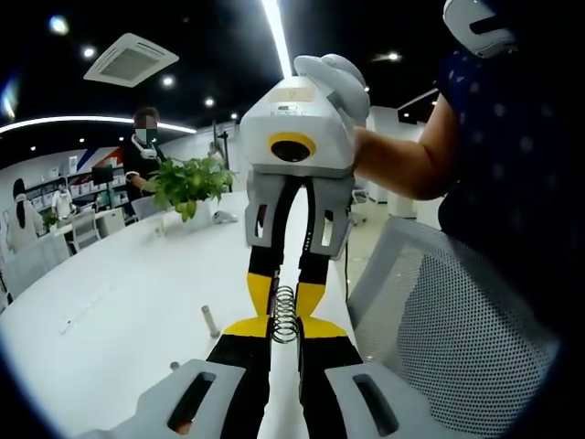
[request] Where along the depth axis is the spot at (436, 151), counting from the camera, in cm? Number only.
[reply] 22.8
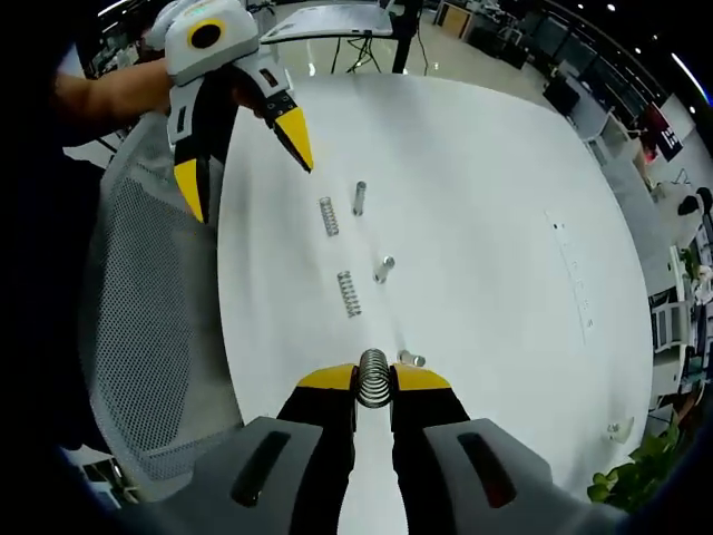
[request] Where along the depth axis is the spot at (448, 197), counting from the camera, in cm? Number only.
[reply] 33.5
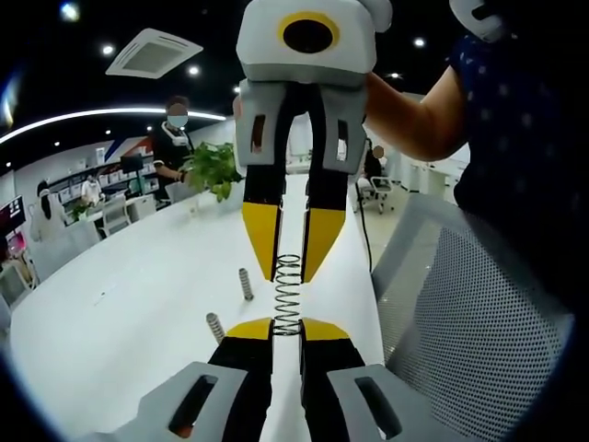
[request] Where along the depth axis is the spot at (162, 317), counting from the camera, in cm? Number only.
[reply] 25.6
